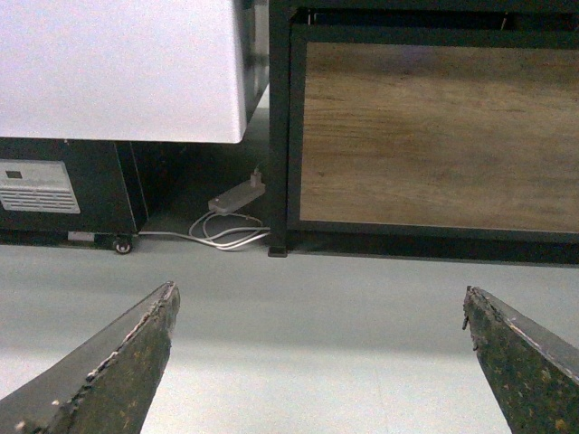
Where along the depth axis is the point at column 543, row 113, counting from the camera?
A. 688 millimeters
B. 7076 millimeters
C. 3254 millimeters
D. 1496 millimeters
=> A
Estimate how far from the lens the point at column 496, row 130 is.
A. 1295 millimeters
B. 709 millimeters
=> B
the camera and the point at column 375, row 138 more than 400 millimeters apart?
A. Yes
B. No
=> A
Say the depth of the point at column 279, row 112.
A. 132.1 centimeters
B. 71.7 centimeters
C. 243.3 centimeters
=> B
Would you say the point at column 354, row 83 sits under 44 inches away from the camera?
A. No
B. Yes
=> B
